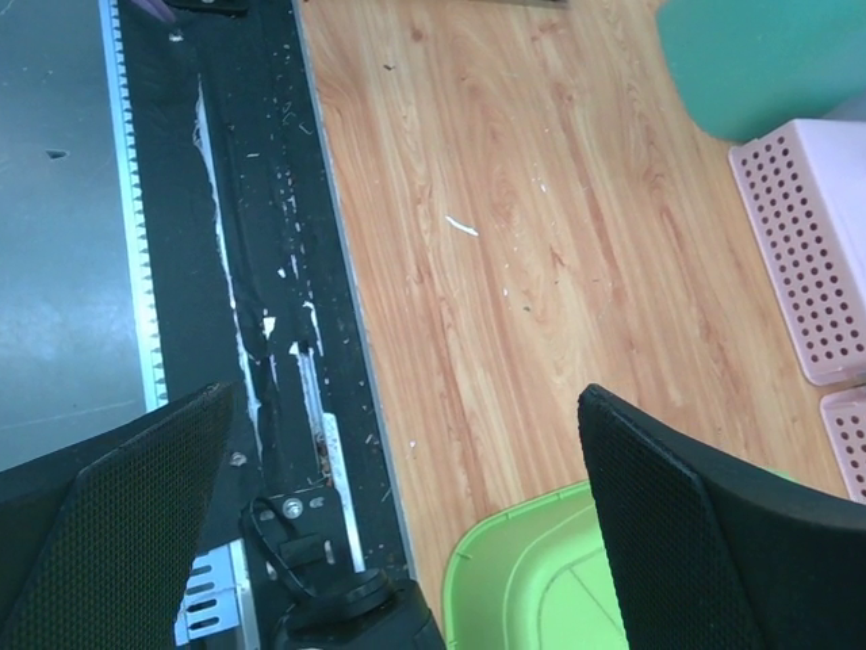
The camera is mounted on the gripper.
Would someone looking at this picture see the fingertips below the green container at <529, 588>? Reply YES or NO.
NO
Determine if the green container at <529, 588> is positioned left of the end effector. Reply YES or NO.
NO
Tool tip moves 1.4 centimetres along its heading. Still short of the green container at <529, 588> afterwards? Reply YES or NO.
YES
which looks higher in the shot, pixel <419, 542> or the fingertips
the fingertips
